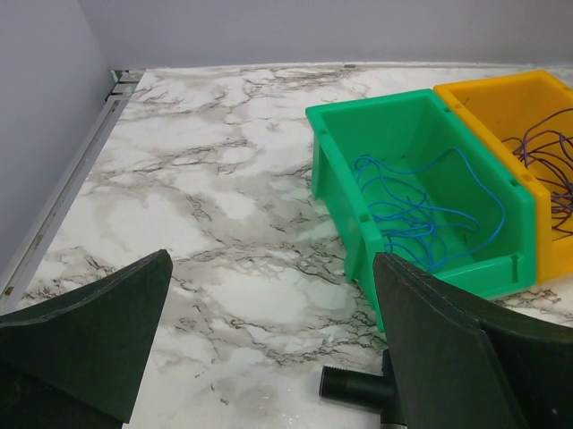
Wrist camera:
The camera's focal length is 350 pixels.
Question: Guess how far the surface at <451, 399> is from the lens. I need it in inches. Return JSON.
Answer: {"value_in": 3.4}

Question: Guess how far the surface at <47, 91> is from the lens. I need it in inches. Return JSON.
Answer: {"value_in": 15.6}

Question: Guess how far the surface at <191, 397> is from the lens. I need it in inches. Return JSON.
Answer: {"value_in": 9.2}

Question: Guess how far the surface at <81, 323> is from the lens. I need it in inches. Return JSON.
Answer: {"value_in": 3.4}

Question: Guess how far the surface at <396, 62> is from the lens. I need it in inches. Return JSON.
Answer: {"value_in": 20.0}

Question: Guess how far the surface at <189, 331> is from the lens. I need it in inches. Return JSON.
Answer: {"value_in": 10.3}

